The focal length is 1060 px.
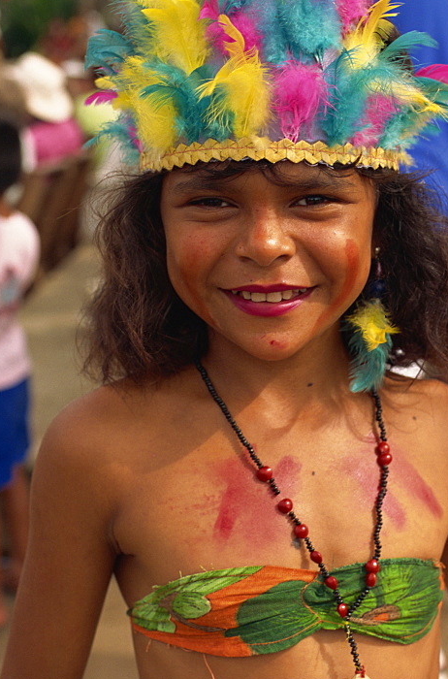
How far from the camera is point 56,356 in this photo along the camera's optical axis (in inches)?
209

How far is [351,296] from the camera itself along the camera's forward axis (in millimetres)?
1448

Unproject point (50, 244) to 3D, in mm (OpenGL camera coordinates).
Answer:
(-1232, 674, -7575)

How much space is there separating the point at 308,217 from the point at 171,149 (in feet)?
0.67

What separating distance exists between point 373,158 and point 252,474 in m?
0.47

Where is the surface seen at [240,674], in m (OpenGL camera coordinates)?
(0.02, -0.45, -1.44)

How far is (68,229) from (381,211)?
22.4ft

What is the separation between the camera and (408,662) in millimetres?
1492

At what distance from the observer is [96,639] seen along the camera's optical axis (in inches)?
135

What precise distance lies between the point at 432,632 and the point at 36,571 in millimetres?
583

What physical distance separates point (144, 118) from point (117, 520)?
546 mm

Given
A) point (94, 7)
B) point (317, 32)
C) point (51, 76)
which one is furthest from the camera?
point (94, 7)

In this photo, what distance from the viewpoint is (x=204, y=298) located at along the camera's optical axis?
4.66 ft

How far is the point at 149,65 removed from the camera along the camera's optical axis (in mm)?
1373

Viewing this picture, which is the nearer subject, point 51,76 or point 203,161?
point 203,161

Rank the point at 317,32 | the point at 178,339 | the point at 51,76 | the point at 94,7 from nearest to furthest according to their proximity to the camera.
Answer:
the point at 317,32 → the point at 178,339 → the point at 51,76 → the point at 94,7

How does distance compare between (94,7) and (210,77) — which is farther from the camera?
(94,7)

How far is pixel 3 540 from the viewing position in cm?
406

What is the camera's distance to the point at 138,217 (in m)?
1.58

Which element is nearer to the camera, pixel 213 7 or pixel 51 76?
pixel 213 7

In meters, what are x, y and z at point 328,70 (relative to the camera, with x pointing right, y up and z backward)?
(0.13, 0.35, -1.36)

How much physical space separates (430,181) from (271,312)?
0.83 m

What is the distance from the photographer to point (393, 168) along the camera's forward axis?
57.8 inches
